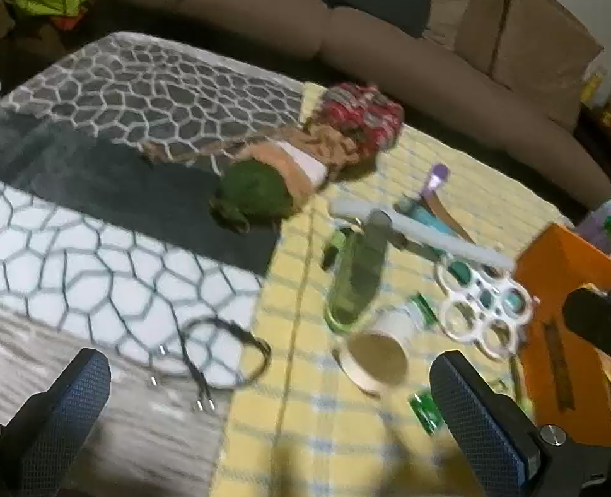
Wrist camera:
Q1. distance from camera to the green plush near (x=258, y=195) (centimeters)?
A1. about 30.5 cm

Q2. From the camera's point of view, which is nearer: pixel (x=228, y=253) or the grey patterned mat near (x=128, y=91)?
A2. pixel (x=228, y=253)

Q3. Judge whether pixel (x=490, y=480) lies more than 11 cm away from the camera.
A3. no

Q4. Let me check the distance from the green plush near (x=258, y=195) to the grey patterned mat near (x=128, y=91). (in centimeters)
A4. about 22.7 cm

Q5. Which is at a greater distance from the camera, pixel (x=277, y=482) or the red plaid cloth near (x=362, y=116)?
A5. the red plaid cloth near (x=362, y=116)

